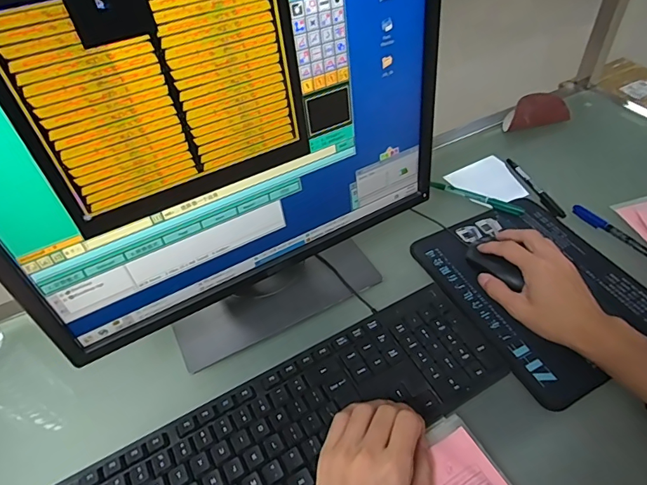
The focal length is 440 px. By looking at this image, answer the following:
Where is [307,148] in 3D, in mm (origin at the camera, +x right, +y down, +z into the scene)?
(-14, -86, 406)

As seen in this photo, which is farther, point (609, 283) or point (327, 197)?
point (609, 283)

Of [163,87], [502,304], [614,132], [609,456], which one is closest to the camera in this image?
[163,87]

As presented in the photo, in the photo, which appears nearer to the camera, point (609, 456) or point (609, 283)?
point (609, 456)

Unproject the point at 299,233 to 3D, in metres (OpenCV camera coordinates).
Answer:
(-0.024, -0.009, 0.458)

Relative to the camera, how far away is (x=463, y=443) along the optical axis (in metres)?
0.393

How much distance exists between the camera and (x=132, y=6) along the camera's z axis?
281 mm

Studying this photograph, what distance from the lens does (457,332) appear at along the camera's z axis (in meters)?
0.463

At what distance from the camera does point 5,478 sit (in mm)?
711

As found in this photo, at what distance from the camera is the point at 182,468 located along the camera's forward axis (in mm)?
390

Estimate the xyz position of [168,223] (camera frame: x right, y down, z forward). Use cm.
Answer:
(-12.9, -1.6, 37.7)

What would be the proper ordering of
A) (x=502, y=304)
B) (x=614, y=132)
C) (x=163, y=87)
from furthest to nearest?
(x=614, y=132), (x=502, y=304), (x=163, y=87)

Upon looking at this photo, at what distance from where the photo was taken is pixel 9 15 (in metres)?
0.256

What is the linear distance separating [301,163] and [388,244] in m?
0.211

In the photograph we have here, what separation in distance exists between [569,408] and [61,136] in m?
0.486

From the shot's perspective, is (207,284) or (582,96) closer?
(207,284)

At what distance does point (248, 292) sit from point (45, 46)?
1.085ft

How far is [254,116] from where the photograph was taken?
0.362 meters

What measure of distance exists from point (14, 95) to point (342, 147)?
254 millimetres

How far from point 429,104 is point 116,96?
289mm

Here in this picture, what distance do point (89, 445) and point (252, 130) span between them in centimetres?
55.1

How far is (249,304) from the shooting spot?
53.2 centimetres

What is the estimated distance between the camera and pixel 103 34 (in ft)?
0.926
